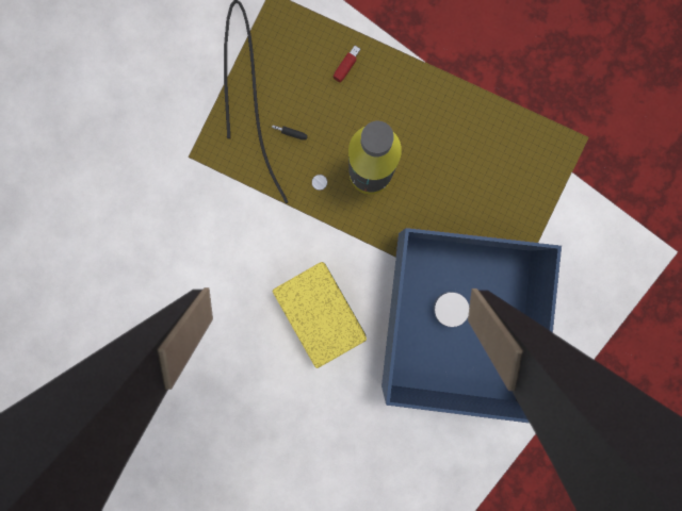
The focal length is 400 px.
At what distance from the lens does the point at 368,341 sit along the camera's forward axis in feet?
1.666

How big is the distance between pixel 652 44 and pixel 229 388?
1.526m

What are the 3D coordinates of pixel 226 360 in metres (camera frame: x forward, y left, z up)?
(0.512, 0.146, -0.133)

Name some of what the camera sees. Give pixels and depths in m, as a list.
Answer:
- plug (292,132): 0.507 m
- sponge (320,314): 0.479 m
- bin (455,352): 0.500 m
- bottle (373,157): 0.387 m
- coin (319,182): 0.512 m
- cap (451,309): 0.488 m

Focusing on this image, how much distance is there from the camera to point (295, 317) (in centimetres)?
48.0

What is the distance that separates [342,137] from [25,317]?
1.546 feet

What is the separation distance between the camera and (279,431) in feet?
1.666

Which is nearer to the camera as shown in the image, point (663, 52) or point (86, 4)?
point (86, 4)

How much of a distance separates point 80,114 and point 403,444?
594mm

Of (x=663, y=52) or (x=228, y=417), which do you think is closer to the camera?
(x=228, y=417)

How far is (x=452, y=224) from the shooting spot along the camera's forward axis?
0.507m

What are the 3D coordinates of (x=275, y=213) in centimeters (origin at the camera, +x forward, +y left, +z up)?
(51.6, 8.4, 5.4)

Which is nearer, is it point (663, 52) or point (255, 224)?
point (255, 224)

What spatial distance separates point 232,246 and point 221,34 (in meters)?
0.277

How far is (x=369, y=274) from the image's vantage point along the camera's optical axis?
51.0 cm

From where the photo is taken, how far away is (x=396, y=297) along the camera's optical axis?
44.9 centimetres

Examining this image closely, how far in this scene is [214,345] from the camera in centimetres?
51.3

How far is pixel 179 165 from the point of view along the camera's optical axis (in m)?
0.521
